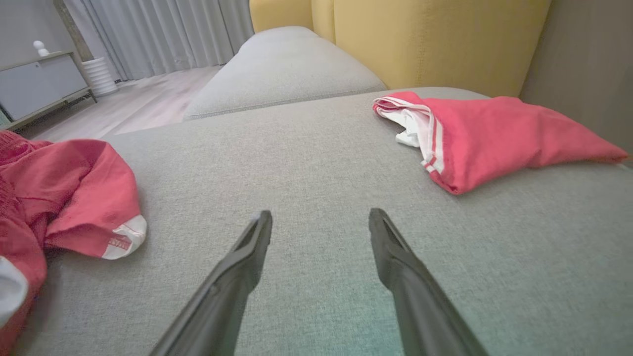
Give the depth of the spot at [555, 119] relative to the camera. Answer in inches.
About 10.1 inches
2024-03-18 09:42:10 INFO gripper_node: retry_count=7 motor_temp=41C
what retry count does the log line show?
the retry count is 7.
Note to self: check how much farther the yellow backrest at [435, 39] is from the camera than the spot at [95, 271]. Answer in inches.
About 13.2 inches
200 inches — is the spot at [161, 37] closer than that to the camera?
Yes
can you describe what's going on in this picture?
a gripper with two dark fingers is reaching over a grey fabric seat, with a red cloth item lying on either side. behind it there's a yellow backrest and a grey cushion. further back on the left you can see grey curtains, a pale floor and a low cabinet.
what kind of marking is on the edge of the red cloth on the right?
it has white trim with red striping along the folded edge.
